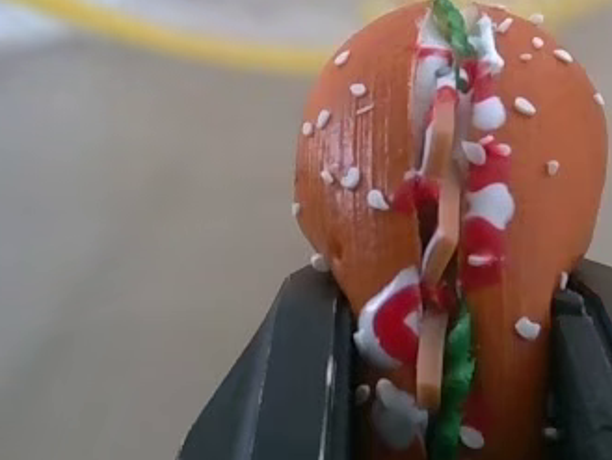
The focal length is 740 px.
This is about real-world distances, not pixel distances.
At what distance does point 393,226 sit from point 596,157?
24 millimetres

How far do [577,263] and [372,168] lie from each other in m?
0.023

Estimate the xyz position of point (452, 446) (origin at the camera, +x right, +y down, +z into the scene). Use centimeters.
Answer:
(1.3, 1.9, 6.5)

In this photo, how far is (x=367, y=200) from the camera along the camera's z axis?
0.071 m

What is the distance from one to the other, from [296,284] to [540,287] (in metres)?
0.024

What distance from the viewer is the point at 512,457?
66mm

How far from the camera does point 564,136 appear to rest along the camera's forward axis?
73mm

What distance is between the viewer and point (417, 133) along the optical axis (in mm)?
71

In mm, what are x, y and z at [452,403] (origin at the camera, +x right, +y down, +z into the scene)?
(13, 16, 66)

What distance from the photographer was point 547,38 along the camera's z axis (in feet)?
0.261

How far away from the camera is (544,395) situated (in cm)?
6.7

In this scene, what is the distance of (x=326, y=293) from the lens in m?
0.074

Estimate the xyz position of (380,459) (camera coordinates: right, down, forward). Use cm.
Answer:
(0.7, 2.0, 6.6)

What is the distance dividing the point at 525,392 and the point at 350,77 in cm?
3.7

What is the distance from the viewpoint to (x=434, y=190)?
68 mm

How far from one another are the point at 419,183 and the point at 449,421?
0.022 metres

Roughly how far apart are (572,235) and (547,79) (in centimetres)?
1.7

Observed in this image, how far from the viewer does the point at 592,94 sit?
0.078m
